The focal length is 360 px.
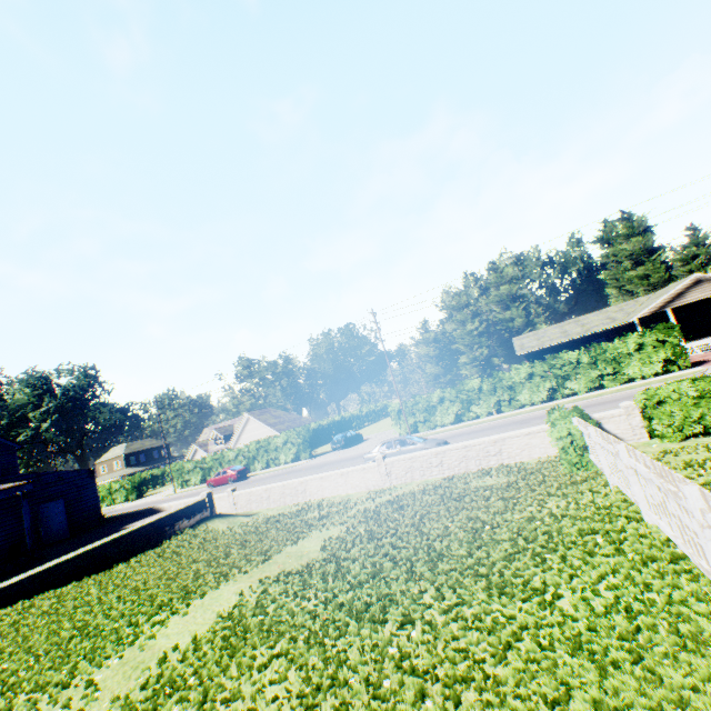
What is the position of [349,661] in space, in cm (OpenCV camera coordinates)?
(-7, 356, 414)

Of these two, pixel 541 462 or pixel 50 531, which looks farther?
pixel 50 531

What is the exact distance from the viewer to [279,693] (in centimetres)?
395

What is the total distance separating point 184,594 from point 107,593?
138 inches

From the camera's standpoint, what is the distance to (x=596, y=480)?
27.8 ft

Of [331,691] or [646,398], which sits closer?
[331,691]

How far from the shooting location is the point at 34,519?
65.4 feet

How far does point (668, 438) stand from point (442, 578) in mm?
10447

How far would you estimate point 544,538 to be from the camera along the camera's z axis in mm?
6062

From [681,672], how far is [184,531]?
56.3 ft

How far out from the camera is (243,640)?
16.5 ft

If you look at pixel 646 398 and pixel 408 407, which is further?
pixel 408 407

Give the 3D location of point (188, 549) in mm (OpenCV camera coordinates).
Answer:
(-6202, 7191, 13188)

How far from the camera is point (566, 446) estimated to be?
10047 mm

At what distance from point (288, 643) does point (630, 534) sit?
513 cm

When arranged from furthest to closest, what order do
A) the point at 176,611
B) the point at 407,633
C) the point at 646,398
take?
the point at 646,398, the point at 176,611, the point at 407,633

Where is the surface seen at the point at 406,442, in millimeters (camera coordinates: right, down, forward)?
(2808, 4845, 19750)

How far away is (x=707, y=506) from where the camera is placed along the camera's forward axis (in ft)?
10.7

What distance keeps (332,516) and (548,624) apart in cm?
1044

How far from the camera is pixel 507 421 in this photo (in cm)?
2522

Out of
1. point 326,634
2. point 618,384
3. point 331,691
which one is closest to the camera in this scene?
point 331,691

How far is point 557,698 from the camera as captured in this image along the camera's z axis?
119 inches

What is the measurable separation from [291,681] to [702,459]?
9.36 m
